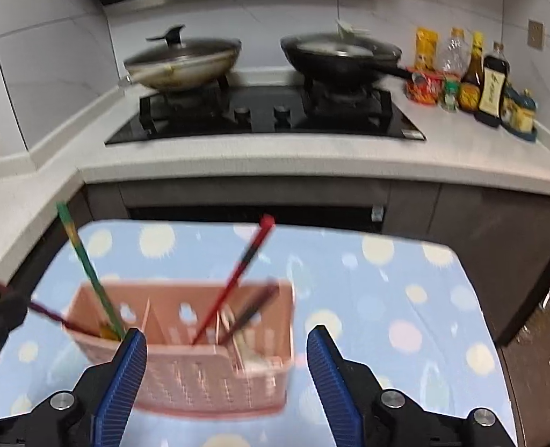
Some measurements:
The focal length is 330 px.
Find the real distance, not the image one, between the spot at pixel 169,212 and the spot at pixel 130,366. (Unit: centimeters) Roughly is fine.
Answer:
67
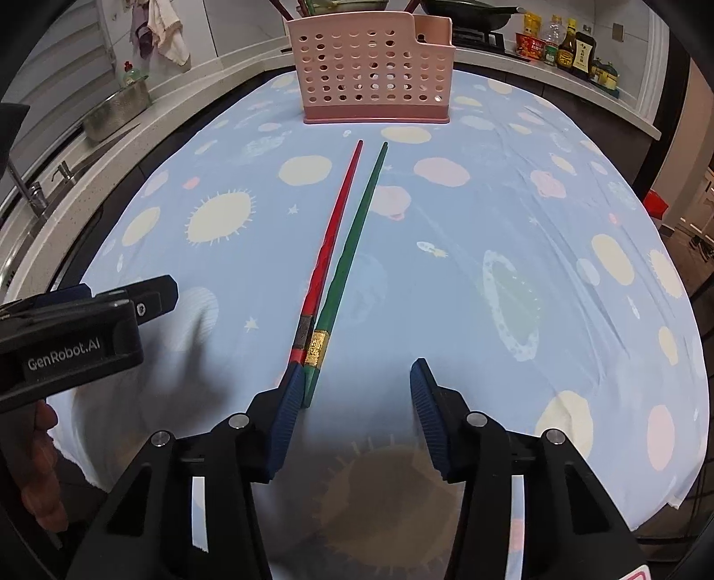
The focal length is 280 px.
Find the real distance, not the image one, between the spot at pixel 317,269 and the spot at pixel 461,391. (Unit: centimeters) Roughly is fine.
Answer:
11
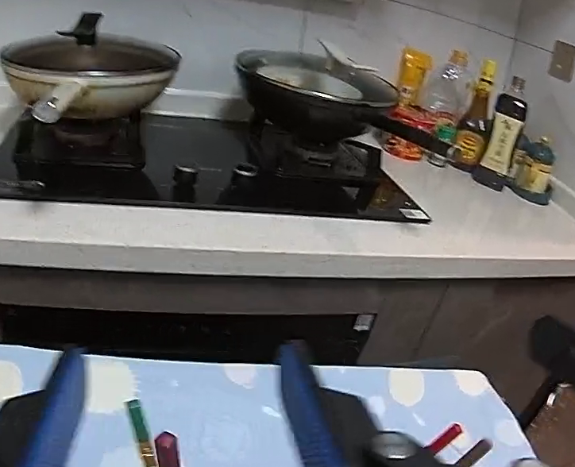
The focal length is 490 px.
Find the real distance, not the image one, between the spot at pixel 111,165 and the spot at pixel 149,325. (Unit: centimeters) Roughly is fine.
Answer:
28
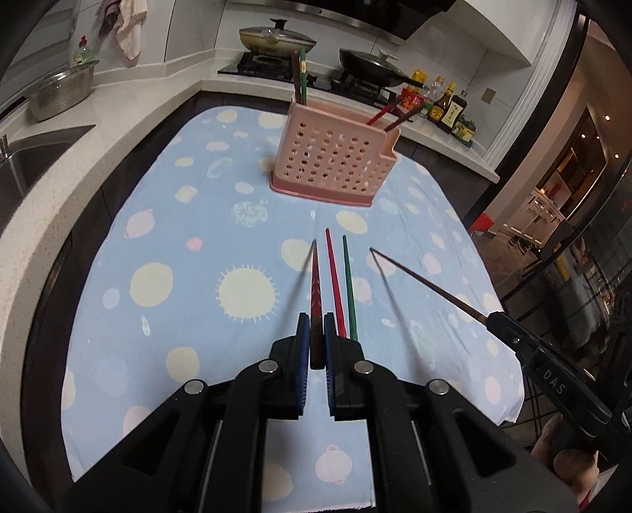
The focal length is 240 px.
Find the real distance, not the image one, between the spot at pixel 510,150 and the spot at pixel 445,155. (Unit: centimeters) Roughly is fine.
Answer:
47
